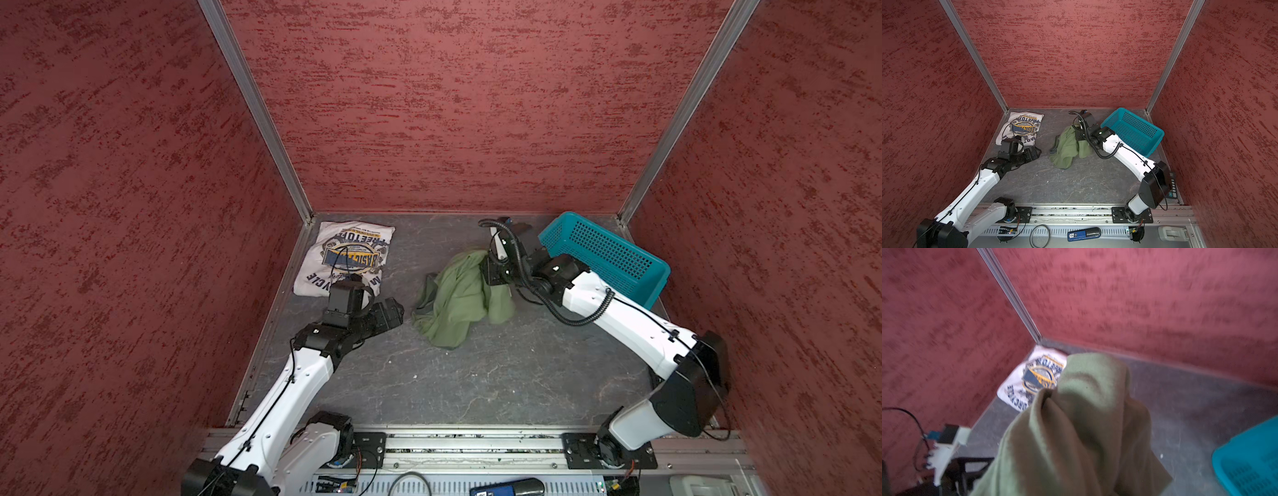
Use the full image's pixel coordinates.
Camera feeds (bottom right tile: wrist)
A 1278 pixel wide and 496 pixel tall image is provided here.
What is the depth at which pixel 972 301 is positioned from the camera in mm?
536

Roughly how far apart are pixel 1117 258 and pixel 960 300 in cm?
54.8

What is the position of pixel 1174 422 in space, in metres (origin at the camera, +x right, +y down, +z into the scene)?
(0.283, 0.147, 0.408)

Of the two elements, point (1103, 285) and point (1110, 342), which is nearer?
point (1103, 285)

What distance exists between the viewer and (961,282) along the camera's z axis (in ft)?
1.631

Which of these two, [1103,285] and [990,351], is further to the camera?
[990,351]

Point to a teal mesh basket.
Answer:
(1250, 458)

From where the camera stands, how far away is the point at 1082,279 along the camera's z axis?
1.399 feet

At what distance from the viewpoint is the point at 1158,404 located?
0.446 metres

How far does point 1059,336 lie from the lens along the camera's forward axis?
0.734 metres

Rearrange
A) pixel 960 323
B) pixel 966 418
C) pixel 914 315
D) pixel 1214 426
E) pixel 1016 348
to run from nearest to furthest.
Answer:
1. pixel 1214 426
2. pixel 914 315
3. pixel 960 323
4. pixel 966 418
5. pixel 1016 348

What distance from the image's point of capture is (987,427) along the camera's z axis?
572 millimetres

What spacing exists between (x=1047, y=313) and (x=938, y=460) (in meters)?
0.564

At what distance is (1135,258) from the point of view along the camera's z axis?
32.5 cm

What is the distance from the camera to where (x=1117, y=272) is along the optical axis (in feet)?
1.201

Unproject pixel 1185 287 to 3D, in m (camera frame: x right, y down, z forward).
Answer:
(0.252, -0.177, 0.324)

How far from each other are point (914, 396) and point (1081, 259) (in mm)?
667

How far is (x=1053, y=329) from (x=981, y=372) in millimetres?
379
